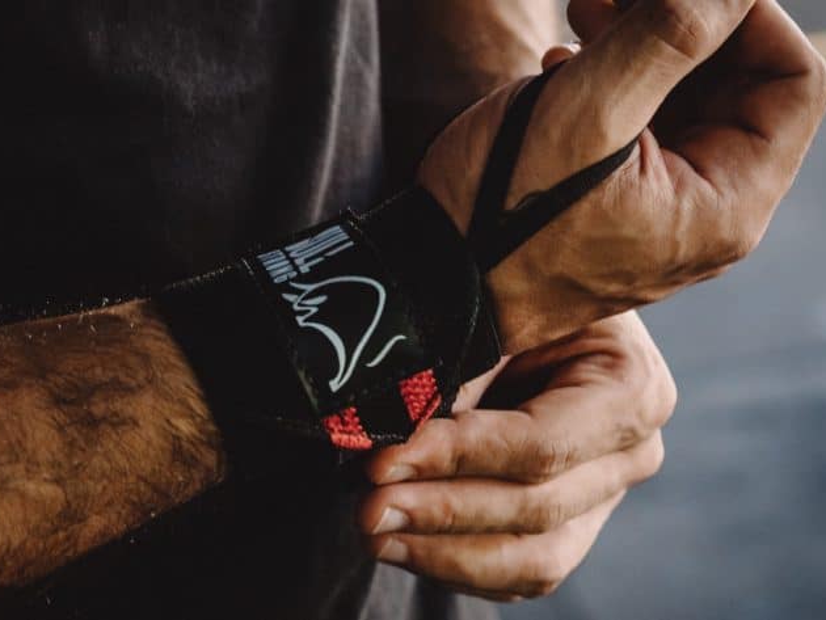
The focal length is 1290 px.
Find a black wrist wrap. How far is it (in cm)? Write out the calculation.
Location: (366, 307)
Opposite edges: (209, 397), (633, 146)
Size in the image = sqrt((633 - 209)^2 + (397 - 146)^2) = 493 px
Physical size: about 15.2 cm
Depth = focal length * physical size / size in the image = 1290 * 15.2 / 493 = 39.8 cm
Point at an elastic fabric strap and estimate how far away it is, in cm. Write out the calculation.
Location: (532, 207)
Opposite edges: (480, 270), (561, 66)
Size in the image = sqrt((561 - 480)^2 + (270 - 66)^2) = 219 px
Physical size: about 6.9 cm
Depth = focal length * physical size / size in the image = 1290 * 6.9 / 219 = 40.6 cm
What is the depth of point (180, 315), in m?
0.402
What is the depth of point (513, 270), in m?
0.414
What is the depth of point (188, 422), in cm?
39.0
